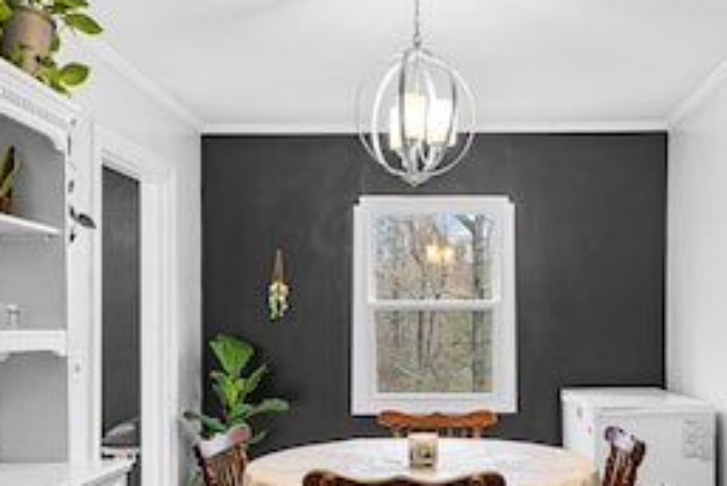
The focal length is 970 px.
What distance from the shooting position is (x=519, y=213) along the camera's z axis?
6.05m

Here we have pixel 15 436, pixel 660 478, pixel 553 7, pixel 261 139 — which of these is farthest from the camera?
pixel 261 139

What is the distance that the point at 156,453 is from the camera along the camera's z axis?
5373mm

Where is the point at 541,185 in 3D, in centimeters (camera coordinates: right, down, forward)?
(112, -35, 606)

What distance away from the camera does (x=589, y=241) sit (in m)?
6.00

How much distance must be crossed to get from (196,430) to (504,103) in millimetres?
2591

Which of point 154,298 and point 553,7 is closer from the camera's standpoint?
point 553,7

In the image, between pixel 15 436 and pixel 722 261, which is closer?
pixel 15 436

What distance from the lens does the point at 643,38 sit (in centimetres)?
437

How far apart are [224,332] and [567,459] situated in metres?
3.23

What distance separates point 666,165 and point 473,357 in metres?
1.70

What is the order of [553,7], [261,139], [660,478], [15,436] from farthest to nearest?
[261,139] > [660,478] > [553,7] > [15,436]

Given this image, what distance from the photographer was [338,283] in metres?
6.09

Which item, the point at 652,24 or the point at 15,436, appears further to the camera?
the point at 652,24

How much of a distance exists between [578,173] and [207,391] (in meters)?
2.67

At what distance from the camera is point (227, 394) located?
5729 millimetres

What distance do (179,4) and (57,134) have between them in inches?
40.5

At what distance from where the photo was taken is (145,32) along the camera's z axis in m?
4.39

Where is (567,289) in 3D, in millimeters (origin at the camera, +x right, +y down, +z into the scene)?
(1275, 297, 5976)

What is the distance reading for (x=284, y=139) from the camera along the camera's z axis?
20.4 feet

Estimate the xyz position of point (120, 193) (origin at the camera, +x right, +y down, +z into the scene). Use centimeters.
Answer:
(-143, -27, 595)

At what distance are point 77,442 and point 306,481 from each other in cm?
161

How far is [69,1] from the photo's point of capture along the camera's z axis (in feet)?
9.99
